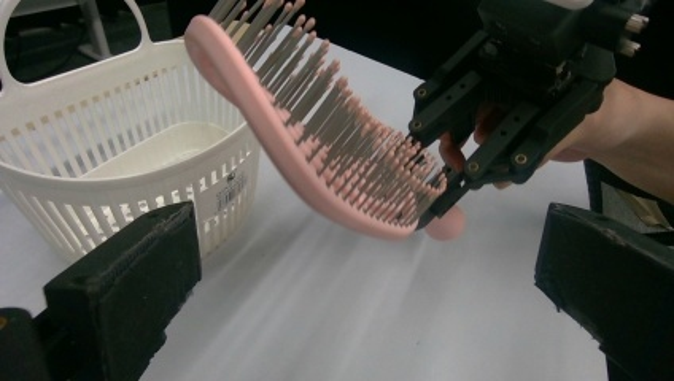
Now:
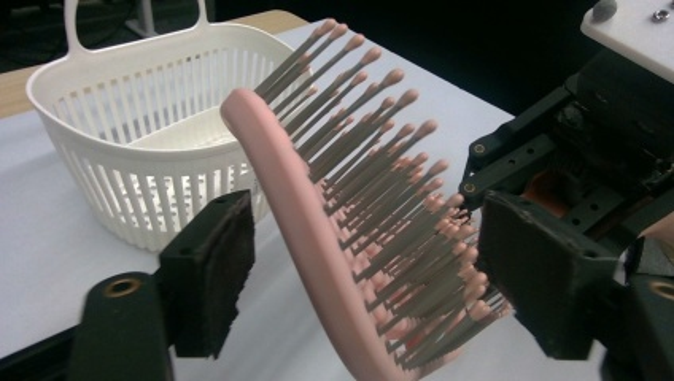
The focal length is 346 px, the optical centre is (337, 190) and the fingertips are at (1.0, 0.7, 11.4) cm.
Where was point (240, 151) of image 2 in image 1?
[195, 169]
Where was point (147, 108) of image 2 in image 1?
[99, 137]
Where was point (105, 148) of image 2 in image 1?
[53, 183]
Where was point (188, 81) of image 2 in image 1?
[140, 104]
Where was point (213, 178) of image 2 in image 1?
[172, 199]
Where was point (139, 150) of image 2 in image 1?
[91, 180]
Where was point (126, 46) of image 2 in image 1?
[66, 76]
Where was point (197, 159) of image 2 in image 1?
[151, 182]
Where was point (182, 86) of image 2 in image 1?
[134, 110]
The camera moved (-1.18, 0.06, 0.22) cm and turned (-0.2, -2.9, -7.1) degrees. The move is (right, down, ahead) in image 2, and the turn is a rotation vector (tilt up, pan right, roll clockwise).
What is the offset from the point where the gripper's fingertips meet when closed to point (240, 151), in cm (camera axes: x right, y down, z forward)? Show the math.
Same point in image 1: (195, 169)
Lens distortion: small
Corrected for the turn = (195, 169) rotated by (0.2, 2.9, 7.1) degrees = (219, 152)
Disparity in x = 219 - 240 = -21 px
Pixels from centre = 219 - 337 = -118 px
Depth = (focal length × move right - pixels from centre × move ahead) / disparity = (346 × (-1.18) - (-118) × 0.22) / (-21) = (-408.28 - (-25.96)) / (-21) = -382.32 / (-21) = 18.2 cm
Right of the camera = (x - centre x) × depth / focal length = (240 - 337) × 18.2 / 346 = -5.1 cm
Down from the camera = (y - centre y) × depth / focal length = (151 - 190) × 18.2 / 346 = -2.1 cm
Offset = (right, down, depth) - fingertips = (-5.1, -2.1, 18.2) - (1.0, 0.7, 11.4) = (-6.1, -2.8, 6.8) cm
Between the fingers? no
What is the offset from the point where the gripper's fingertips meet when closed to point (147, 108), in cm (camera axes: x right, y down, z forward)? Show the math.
Same point in image 1: (99, 137)
Lens distortion: small
Corrected for the turn = (99, 137) rotated by (0.2, 2.9, 7.1) degrees = (132, 110)
Disparity in x = 132 - 147 = -15 px
Pixels from centre = 132 - 337 = -205 px
Depth = (focal length × move right - pixels from centre × move ahead) / disparity = (346 × (-1.18) - (-205) × 0.22) / (-15) = (-408.28 - (-45.1)) / (-15) = -363.18 / (-15) = 24.2 cm
Right of the camera = (x - centre x) × depth / focal length = (147 - 337) × 24.2 / 346 = -13.3 cm
Down from the camera = (y - centre y) × depth / focal length = (108 - 190) × 24.2 / 346 = -5.7 cm
Offset = (right, down, depth) - fingertips = (-13.3, -5.7, 24.2) - (1.0, 0.7, 11.4) = (-14.3, -6.4, 12.8) cm
Between the fingers? no
